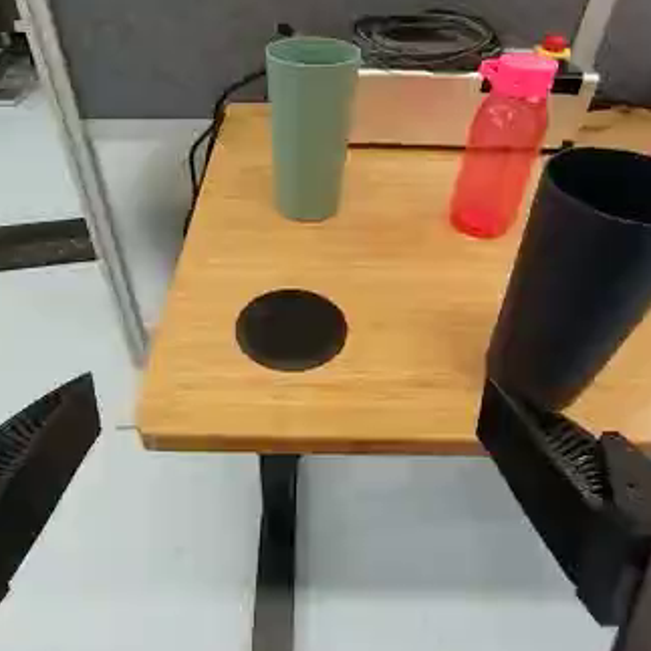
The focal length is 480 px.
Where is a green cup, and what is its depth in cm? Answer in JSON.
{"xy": [309, 67], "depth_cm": 40.5}
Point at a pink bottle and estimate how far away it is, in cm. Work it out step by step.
Position in the image: (506, 132)
Edges: (483, 236), (522, 52)
Span in the image = √((522 - 483)² + (236 - 52)²) = 188 px
Actual span ≈ 17.1 cm
Distance from the camera = focal length × actual span / span in the image = 480 × 17.1 / 188 = 43.7 cm
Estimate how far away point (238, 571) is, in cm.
88.9
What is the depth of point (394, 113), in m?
0.618
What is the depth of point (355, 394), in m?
0.351
